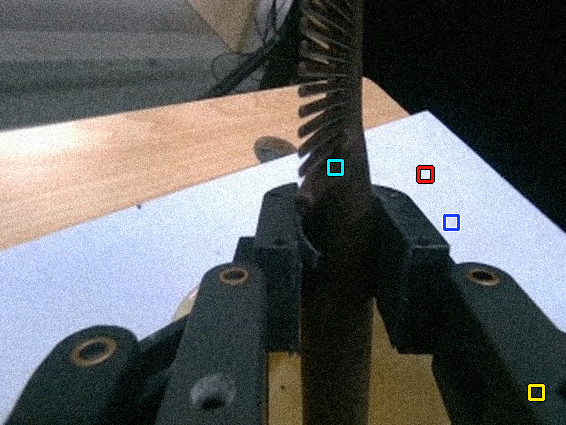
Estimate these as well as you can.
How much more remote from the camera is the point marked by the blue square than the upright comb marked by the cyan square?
268 millimetres

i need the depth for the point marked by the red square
394 millimetres

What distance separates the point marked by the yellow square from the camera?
47 millimetres

